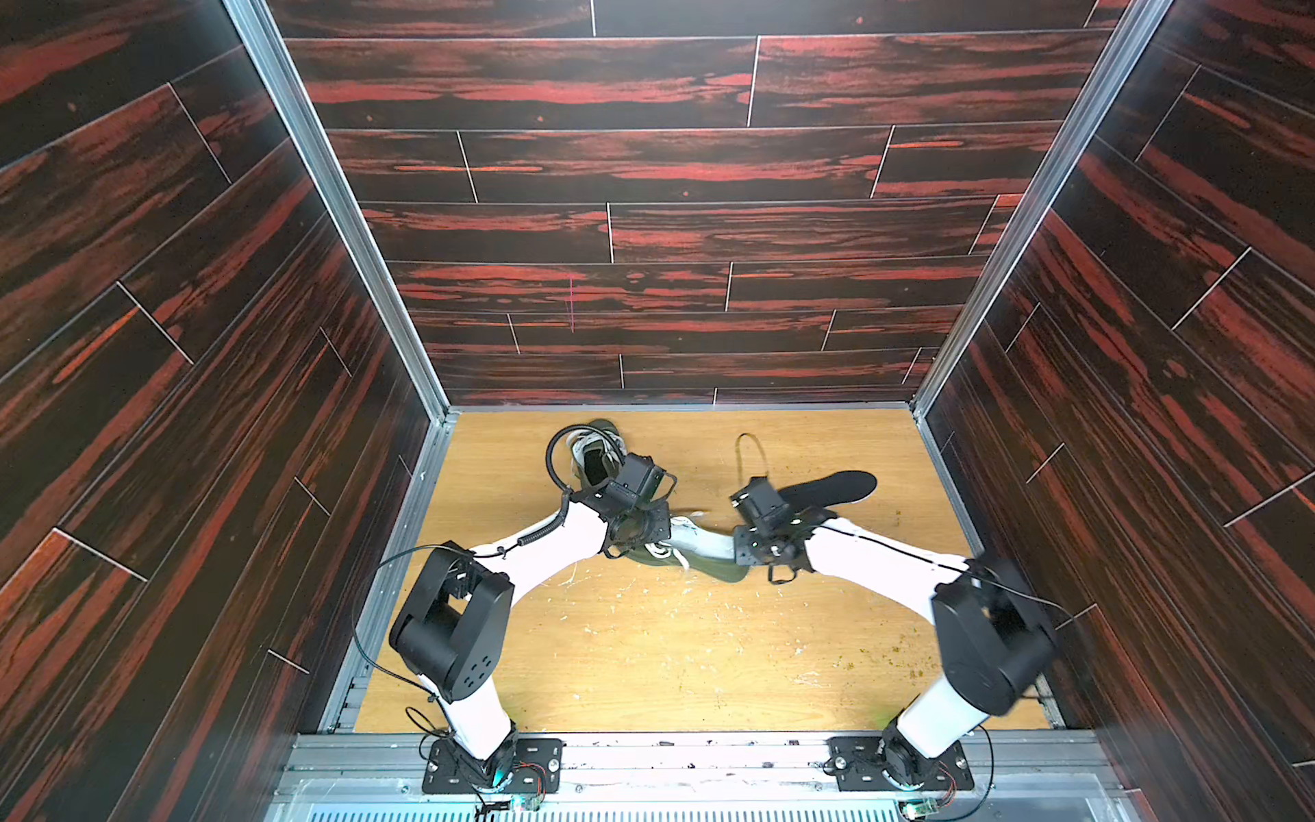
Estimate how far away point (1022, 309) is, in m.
0.912
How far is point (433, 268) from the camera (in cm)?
96.9
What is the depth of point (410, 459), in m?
1.140
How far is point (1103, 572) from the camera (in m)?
0.747
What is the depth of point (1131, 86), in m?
0.717
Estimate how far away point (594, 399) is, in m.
1.251
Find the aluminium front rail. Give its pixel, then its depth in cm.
(337, 775), 74.3 cm
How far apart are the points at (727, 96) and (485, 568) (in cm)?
74.3
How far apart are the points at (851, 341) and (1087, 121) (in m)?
0.480
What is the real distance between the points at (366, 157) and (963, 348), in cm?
119.9
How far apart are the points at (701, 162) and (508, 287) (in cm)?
43.2
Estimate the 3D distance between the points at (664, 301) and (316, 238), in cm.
60.5
